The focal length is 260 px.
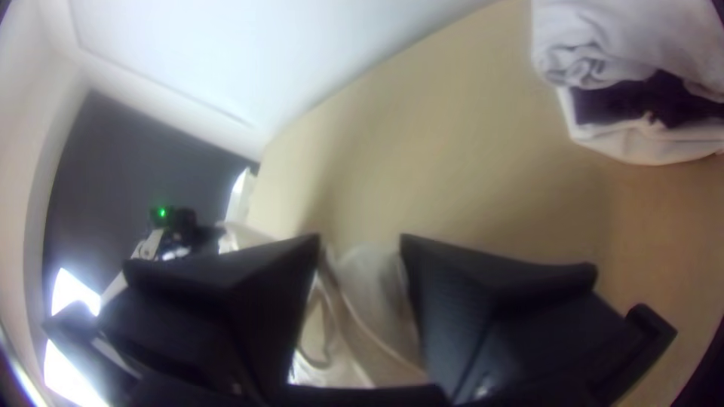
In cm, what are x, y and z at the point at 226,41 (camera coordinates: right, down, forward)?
(-44.4, -42.8, 68.1)

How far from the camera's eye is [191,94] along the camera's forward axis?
3.294 ft

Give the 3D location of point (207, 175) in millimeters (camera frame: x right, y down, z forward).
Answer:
(-1067, 20, 1558)

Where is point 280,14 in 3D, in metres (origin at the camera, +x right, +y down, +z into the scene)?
(-0.219, -0.424, 0.574)

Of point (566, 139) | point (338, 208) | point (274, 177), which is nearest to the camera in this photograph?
point (566, 139)

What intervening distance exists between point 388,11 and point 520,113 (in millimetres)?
466

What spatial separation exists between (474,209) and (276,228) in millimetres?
477

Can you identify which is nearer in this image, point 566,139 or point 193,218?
point 566,139

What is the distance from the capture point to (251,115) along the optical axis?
1146mm

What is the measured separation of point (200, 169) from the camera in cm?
152.7

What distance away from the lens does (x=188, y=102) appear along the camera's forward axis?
1.087 m

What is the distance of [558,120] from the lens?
18.9 cm

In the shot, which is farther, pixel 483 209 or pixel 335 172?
pixel 335 172

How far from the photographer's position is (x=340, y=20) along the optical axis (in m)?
0.583

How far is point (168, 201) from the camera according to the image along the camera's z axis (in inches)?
52.73

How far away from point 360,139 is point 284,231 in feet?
0.893

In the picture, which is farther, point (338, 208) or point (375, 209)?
point (338, 208)

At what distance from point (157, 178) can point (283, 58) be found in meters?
1.283

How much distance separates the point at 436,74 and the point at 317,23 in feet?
1.397

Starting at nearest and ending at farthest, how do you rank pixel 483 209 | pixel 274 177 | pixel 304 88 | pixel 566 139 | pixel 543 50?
pixel 543 50
pixel 566 139
pixel 483 209
pixel 274 177
pixel 304 88

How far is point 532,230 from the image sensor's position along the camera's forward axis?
183 mm

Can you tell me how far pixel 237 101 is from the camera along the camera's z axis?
1.030m

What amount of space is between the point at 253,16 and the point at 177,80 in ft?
2.033
